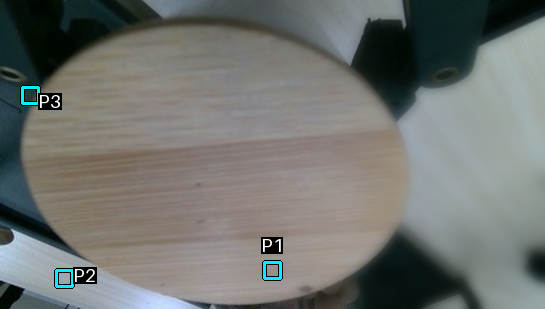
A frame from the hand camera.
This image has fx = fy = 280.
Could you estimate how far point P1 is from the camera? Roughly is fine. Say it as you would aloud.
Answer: six centimetres
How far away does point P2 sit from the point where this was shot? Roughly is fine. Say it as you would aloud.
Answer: thirty centimetres
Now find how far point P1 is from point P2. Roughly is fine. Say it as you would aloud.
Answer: thirty-four centimetres
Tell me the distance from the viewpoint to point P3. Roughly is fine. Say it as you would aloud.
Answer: sixteen centimetres
